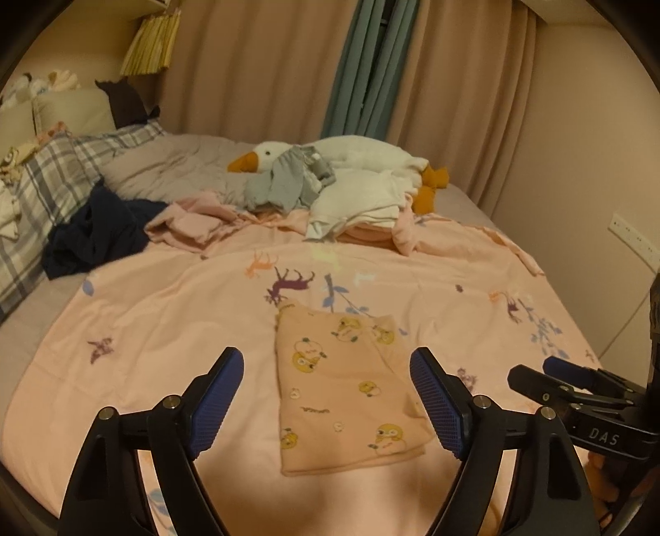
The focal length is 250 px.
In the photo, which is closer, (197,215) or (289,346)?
(289,346)

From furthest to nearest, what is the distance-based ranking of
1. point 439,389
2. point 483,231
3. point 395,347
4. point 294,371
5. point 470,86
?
point 470,86 > point 483,231 > point 395,347 > point 294,371 > point 439,389

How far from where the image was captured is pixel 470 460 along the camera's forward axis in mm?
47

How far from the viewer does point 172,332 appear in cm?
32.4

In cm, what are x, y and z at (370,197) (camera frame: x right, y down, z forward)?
(10.4, -21.4, 60.9)

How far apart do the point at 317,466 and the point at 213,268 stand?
389 millimetres

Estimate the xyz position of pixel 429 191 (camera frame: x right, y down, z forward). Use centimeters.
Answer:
(39.7, -36.0, 90.7)

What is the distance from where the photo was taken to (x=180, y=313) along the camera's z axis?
358mm

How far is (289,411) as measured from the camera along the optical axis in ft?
0.839

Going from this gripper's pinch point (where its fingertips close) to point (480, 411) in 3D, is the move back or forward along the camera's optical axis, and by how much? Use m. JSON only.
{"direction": "back", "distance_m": 0.067}

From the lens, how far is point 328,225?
62.1 centimetres

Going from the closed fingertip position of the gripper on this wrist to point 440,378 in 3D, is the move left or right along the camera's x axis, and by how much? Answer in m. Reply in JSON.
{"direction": "right", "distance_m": 0.041}

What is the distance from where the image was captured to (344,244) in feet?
2.004

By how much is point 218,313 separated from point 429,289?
0.450 metres

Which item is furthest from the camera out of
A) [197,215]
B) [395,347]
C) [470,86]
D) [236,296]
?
[470,86]

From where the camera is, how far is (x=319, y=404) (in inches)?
10.73

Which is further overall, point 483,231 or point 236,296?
point 483,231

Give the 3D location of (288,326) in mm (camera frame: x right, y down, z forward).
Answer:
(-57, 60, 345)

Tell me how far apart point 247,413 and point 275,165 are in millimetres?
677

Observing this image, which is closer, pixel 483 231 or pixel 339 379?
pixel 339 379

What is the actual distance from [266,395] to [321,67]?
148.7 cm

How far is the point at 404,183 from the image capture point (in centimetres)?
66.1

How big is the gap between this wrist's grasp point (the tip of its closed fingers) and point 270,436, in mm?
193

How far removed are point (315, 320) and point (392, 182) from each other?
474mm

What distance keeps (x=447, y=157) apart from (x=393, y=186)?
3.308 feet

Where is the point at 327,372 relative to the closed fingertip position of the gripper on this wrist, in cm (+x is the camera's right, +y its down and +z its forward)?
(-0.2, 8.1, 18.3)

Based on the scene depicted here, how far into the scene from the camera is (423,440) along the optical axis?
0.840 ft
